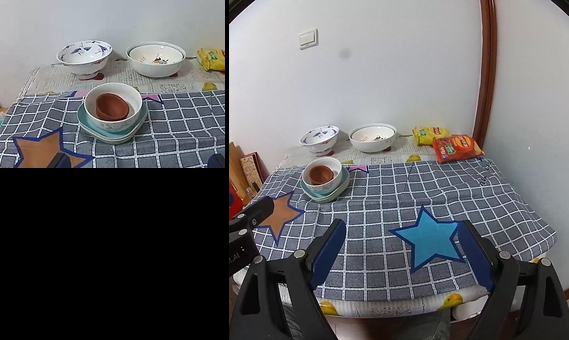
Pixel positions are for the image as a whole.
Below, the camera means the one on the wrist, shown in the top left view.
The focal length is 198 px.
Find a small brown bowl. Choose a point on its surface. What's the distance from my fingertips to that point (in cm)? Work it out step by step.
Where the fingertips would meet: pixel (139, 154), depth ≈ 13.1 cm
Small brown bowl: pixel (111, 106), depth ≈ 43.7 cm
Ahead = object depth - fingertip depth = 43.7 - 13.1 = 30.6 cm
Right of the fingertips ≈ -6.1 cm
Down from the fingertips ≈ -2.7 cm
Total distance = √(ahead² + right² + down²) = √(30.6² + (-6.1)² + (-2.7)²) = 31.3 cm
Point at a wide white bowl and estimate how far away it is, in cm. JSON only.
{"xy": [155, 58], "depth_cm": 70.8}
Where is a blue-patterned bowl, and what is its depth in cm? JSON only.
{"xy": [84, 55], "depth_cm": 67.6}
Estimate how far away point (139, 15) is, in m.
0.656
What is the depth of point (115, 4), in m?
0.619
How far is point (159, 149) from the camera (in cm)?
39.0
